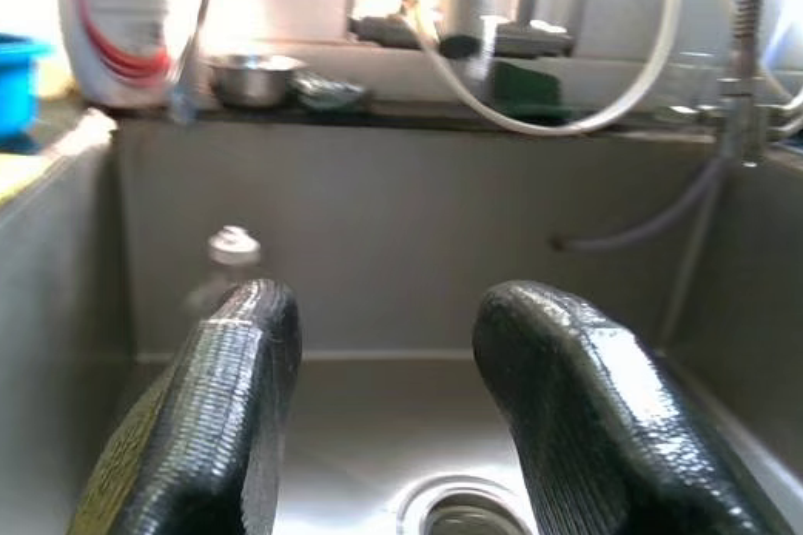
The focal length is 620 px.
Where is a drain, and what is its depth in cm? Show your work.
Position in the image: (461, 524)
Endpoints: (399, 526), (521, 522)
Apparent span = √((521 - 399)² + (526 - 522)²) = 122 px
True span ≈ 8.8 cm
Distance = focal length × true span / apparent span = 620 × 8.8 / 122 = 44.7 cm
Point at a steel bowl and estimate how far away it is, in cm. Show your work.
Position in the image: (245, 80)
Endpoints: (210, 81), (290, 81)
Apparent span = 290 - 210 = 80 px
True span ≈ 6.2 cm
Distance = focal length × true span / apparent span = 620 × 6.2 / 80 = 48.0 cm
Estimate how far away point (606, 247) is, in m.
0.57
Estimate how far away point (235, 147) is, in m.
0.49
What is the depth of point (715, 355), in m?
0.55
